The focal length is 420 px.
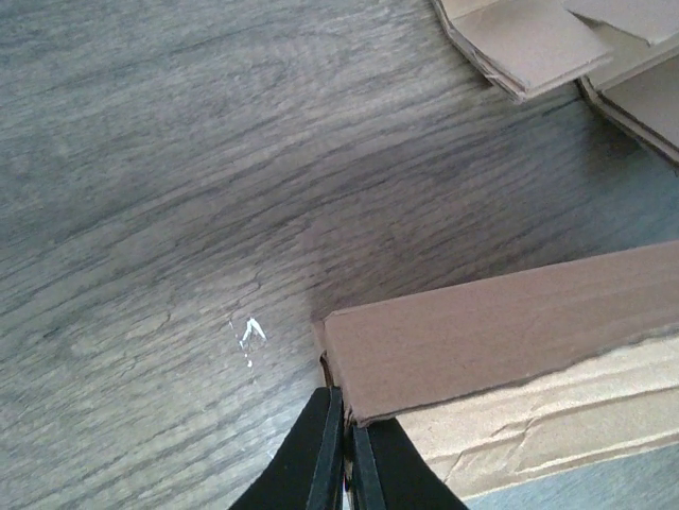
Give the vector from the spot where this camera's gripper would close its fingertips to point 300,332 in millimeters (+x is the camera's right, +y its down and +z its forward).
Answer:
(-22, 1, 111)

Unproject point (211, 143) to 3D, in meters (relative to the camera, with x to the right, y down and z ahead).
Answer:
(-0.065, -0.056, 0.204)

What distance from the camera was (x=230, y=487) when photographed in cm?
19.8

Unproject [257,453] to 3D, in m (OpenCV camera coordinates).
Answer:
(-0.042, 0.094, 0.201)

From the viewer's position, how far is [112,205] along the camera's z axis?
0.197m

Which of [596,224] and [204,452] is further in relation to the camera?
[596,224]

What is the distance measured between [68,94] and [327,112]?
125 millimetres

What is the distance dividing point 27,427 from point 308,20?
23.8 cm

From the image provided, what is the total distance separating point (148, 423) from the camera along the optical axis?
7.68 inches

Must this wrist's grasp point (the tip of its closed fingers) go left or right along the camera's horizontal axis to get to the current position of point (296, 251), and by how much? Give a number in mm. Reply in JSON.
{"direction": "left", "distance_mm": 24}

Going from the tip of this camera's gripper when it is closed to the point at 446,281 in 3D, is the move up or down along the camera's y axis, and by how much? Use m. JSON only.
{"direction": "up", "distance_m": 0.023}

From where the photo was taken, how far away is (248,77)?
0.208 m

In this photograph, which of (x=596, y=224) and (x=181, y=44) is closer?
(x=181, y=44)

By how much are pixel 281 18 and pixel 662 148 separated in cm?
20.0

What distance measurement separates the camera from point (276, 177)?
207mm

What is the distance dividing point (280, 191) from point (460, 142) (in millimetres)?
98

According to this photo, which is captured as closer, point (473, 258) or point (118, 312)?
point (118, 312)

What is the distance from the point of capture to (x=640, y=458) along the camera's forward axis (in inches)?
8.82

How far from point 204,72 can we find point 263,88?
0.099 ft

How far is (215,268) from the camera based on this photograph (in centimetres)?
20.2

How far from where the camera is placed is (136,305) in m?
0.197

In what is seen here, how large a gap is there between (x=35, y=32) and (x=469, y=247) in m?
0.237

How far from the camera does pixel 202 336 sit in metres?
0.200

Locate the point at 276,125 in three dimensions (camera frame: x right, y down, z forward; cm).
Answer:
(-3.4, -6.7, 20.8)

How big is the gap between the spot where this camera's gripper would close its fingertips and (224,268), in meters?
0.126
